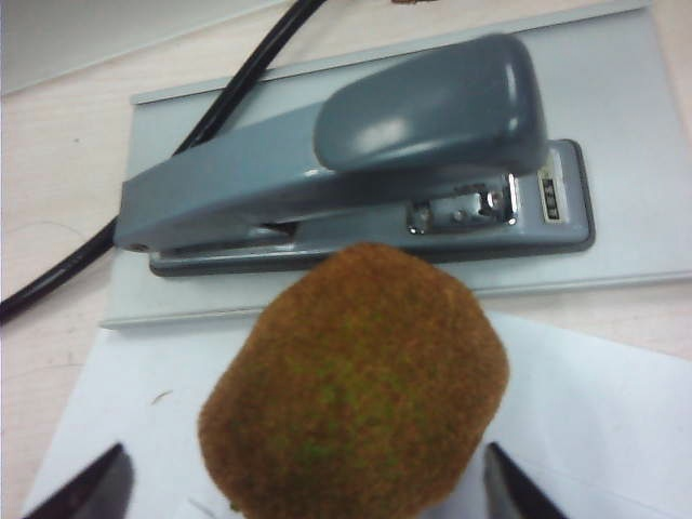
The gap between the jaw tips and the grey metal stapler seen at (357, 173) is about 57mm.
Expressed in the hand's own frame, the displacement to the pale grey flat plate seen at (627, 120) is 87mm right, 41mm up and 82mm forward.
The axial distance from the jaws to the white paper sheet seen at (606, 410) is 26mm.
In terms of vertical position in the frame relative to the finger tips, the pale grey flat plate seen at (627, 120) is further up.
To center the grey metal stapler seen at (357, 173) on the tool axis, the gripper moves 9mm right and 42mm up.
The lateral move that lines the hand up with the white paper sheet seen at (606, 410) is 73mm right.
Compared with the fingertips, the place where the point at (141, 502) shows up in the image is lower.
